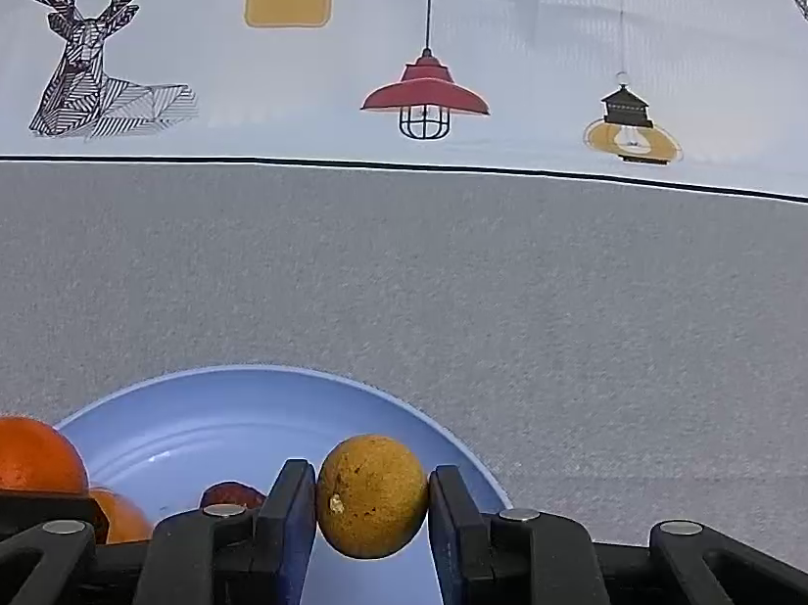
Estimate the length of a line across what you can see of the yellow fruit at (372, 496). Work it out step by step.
Physical size ≈ 2.4 cm
Endpoints: (372, 435), (372, 557)
Size in pixels = 557 - 435 = 122 px
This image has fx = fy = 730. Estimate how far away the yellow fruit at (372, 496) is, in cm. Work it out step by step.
Distance from the camera = focal length · physical size / size in pixels = 730 · 2.4 / 122 = 14.4 cm
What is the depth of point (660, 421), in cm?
30.0
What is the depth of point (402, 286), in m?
0.362
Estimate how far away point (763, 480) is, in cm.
27.5
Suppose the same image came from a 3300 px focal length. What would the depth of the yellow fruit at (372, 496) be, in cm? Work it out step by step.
Distance from the camera = focal length · physical size / size in pixels = 3300 · 2.4 / 122 = 64.9 cm
